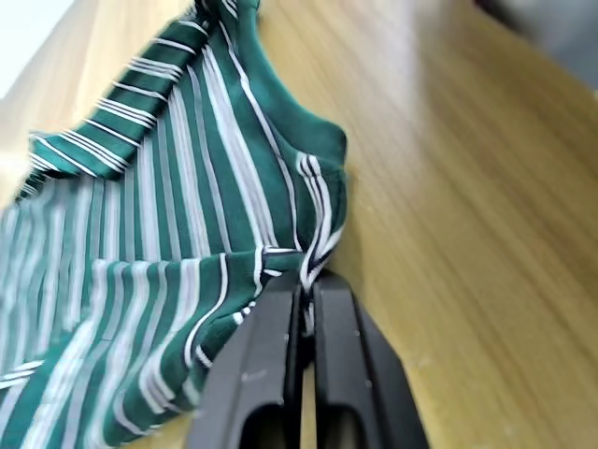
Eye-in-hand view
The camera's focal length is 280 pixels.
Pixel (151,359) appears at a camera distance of 0.112m.
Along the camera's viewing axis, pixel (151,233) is 0.155m out.
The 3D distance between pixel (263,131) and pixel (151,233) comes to 0.082m.
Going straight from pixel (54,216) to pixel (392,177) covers 0.248m.
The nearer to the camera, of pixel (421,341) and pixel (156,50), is pixel (421,341).
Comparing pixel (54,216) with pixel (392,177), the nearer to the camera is pixel (392,177).
